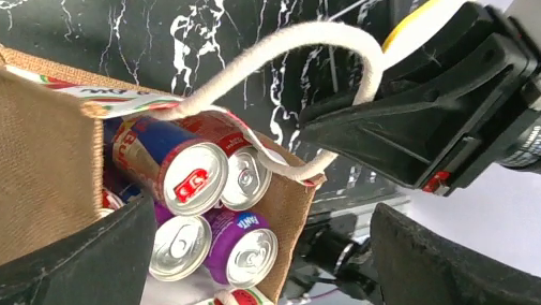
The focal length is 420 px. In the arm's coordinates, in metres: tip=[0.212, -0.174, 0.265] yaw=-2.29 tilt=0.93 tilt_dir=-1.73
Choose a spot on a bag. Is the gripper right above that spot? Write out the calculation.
Bag: at (29, 184)
Spot straight below the gripper: (7, 86)
Offset right in the picture ~ -0.028 m (measured parallel to the ground, though from here the point appears right of the landing spot)
Offset up in the picture ~ -0.034 m
Picture right, in the arm's axes = (cos(yaw), sin(yaw)) = (cos(-2.29), sin(-2.29)) = (-0.659, -0.752)
Picture up, in the arm's axes = (-sin(yaw), cos(yaw)) = (0.752, -0.659)
Move = offset right * picture right + offset up * picture up = -0.028 * (-0.659, -0.752) + (-0.034) * (0.752, -0.659) = (-0.007, 0.043) m
Goal = tip + move = (0.212, -0.174) + (-0.007, 0.043) = (0.205, -0.131) m
Length of the move = sqrt((-0.007)**2 + 0.043**2) = 0.044 m
Lined up (within 0.02 m)? 0.044 >= 0.02, so no
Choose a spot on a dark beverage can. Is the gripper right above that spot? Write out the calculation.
Dark beverage can: at (241, 259)
Spot straight below the gripper: (7, 86)
Offset right in the picture ~ 0.093 m
Offset up in the picture ~ -0.133 m
Picture right, in the arm's axes = (cos(yaw), sin(yaw)) = (cos(-2.29), sin(-2.29)) = (-0.659, -0.752)
Picture up, in the arm's axes = (-sin(yaw), cos(yaw)) = (0.752, -0.659)
Move = offset right * picture right + offset up * picture up = 0.093 * (-0.659, -0.752) + (-0.133) * (0.752, -0.659) = (-0.161, 0.018) m
Goal = tip + move = (0.212, -0.174) + (-0.161, 0.018) = (0.051, -0.156) m
Length of the move = sqrt((-0.161)**2 + 0.018**2) = 0.162 m
Lined up (within 0.02 m)? 0.162 >= 0.02, so no
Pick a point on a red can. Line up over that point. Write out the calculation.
Red can: at (248, 182)
Spot straight below the gripper: (7, 86)
Offset right in the picture ~ 0.113 m
Offset up in the picture ~ -0.076 m
Picture right, in the arm's axes = (cos(yaw), sin(yaw)) = (cos(-2.29), sin(-2.29)) = (-0.659, -0.752)
Picture up, in the arm's axes = (-sin(yaw), cos(yaw)) = (0.752, -0.659)
Move = offset right * picture right + offset up * picture up = 0.113 * (-0.659, -0.752) + (-0.076) * (0.752, -0.659) = (-0.132, -0.035) m
Goal = tip + move = (0.212, -0.174) + (-0.132, -0.035) = (0.080, -0.209) m
Length of the move = sqrt((-0.132)**2 + (-0.035)**2) = 0.137 m
Lined up to begin with (within 0.02 m)? 0.137 >= 0.02, so no
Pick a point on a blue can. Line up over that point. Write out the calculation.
Blue can: at (179, 165)
Spot straight below the gripper: (7, 86)
Offset right in the picture ~ 0.043 m
Offset up in the picture ~ -0.034 m
Picture right, in the arm's axes = (cos(yaw), sin(yaw)) = (cos(-2.29), sin(-2.29)) = (-0.659, -0.752)
Picture up, in the arm's axes = (-sin(yaw), cos(yaw)) = (0.752, -0.659)
Move = offset right * picture right + offset up * picture up = 0.043 * (-0.659, -0.752) + (-0.034) * (0.752, -0.659) = (-0.054, -0.010) m
Goal = tip + move = (0.212, -0.174) + (-0.054, -0.010) = (0.158, -0.184) m
Length of the move = sqrt((-0.054)**2 + (-0.010)**2) = 0.055 m
Lined up to begin with (within 0.02 m)? 0.055 >= 0.02, so no
